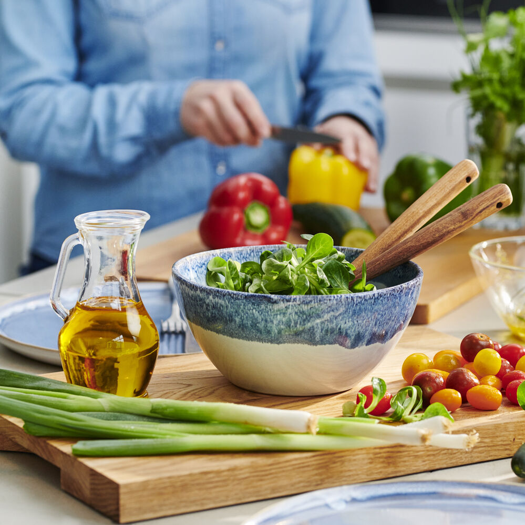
gripper aperture needed for the glass oil carafe? (in centimetres) Round it. Write numbers in words.
Eight centimetres
Tell me the distance from the viewpoint to the glass oil carafe. (in centimetres) Round it. Write numbers in words.
Ninety-seven centimetres
How far off is the wooden salad server at column 437, row 230 from the ceramic salad bowl at column 294, row 327? (in centimetres) Round it. Write numbers in words.
Sixteen centimetres
Depth estimate for the ceramic salad bowl at column 294, row 327, please. (in centimetres) Round it. Write numbers in words.
Ninety-five centimetres
